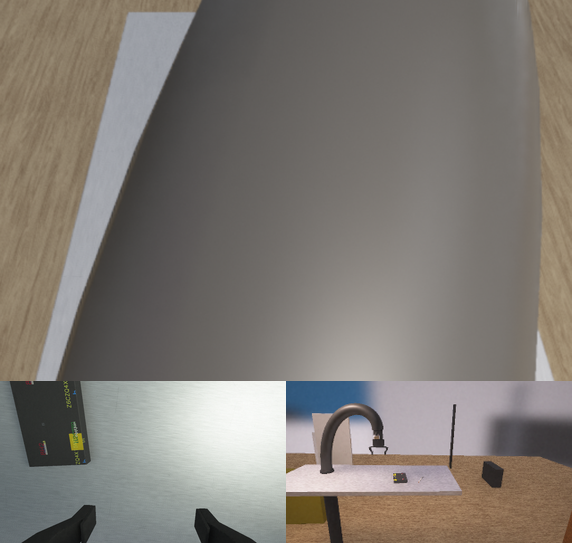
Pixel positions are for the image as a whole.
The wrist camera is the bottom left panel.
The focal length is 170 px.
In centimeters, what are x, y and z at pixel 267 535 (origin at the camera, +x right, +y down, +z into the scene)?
(23.3, 13.7, 31.2)

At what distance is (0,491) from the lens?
0.992 ft

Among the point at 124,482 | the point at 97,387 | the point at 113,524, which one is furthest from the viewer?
the point at 113,524

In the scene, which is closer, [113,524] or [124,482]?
[124,482]

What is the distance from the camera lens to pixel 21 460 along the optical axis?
287mm

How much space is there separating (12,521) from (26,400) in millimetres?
217

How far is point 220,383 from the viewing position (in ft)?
0.82

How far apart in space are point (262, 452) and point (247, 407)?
0.08 meters

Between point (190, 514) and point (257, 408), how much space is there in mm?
203

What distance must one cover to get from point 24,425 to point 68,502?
137 millimetres

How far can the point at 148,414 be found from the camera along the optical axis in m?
0.26

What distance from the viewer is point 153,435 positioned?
0.892 ft

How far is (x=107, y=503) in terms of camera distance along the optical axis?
0.30 m

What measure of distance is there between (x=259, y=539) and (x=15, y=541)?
0.45 metres

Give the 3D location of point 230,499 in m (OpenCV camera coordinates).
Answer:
(0.154, 0.064, 0.296)

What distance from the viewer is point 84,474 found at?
291 millimetres

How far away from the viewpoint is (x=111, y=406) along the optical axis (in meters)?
0.26

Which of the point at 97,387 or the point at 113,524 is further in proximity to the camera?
the point at 113,524

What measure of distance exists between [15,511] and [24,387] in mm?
210

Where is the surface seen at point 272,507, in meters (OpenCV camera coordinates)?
(0.230, 0.081, 0.298)

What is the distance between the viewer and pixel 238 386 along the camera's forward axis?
0.25 metres

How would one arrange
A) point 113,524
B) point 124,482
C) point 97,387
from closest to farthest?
1. point 97,387
2. point 124,482
3. point 113,524
